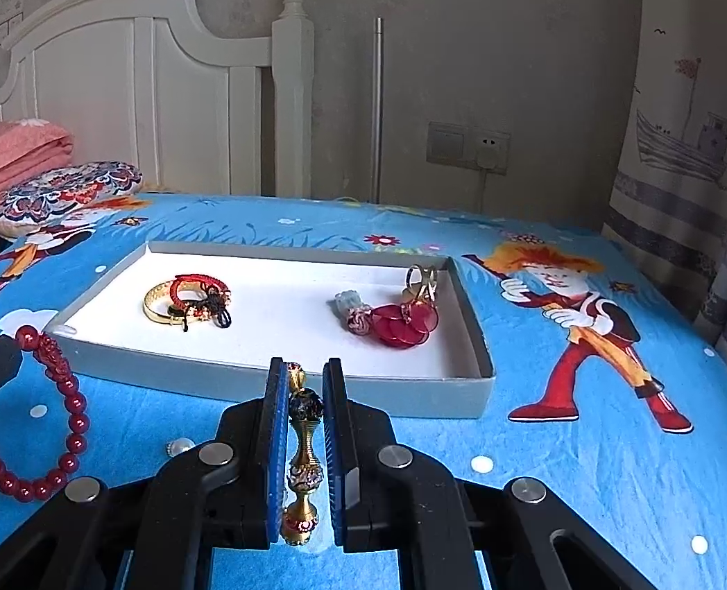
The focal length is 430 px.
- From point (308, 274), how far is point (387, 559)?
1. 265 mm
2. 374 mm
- 1. 265 mm
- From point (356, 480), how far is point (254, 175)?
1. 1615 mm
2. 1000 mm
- 2. 1000 mm
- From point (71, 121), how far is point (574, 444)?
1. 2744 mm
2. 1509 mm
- 2. 1509 mm
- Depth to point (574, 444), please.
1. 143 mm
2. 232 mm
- 2. 232 mm
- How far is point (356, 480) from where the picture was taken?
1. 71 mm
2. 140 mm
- 1. 71 mm
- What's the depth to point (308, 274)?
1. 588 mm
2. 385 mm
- 2. 385 mm
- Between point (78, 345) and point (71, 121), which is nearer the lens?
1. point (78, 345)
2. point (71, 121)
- 1. point (78, 345)
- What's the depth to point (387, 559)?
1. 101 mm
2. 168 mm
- 2. 168 mm
